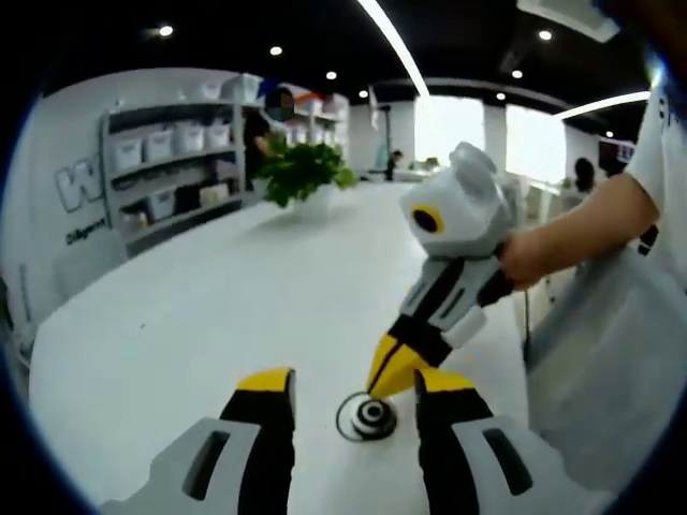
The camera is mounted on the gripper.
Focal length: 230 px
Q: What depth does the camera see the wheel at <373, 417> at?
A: approx. 16.8 cm
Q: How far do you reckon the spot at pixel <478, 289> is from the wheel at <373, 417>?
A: approx. 13.9 cm
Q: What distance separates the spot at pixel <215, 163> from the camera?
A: approx. 217.7 cm
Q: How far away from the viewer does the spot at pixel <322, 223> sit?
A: approx. 77.2 cm
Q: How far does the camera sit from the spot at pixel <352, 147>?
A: approx. 467.3 cm
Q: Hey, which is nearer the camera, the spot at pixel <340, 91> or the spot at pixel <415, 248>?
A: the spot at pixel <415, 248>
